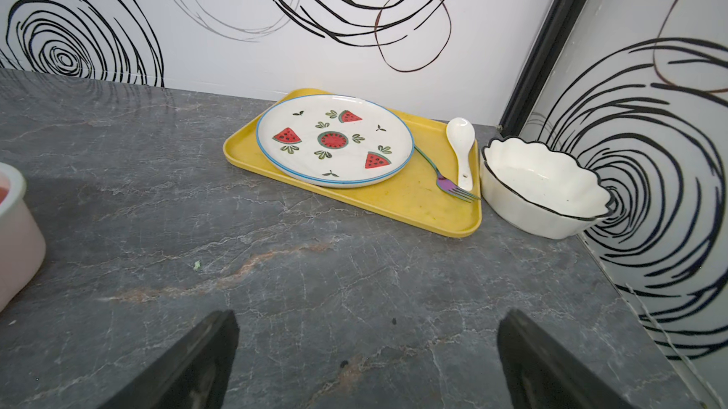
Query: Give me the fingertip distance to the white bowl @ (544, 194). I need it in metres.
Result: 0.342 m
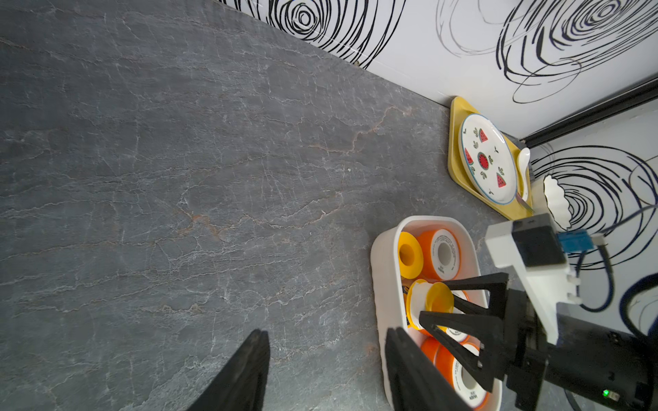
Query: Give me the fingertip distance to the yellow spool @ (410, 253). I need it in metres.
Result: 0.248 m
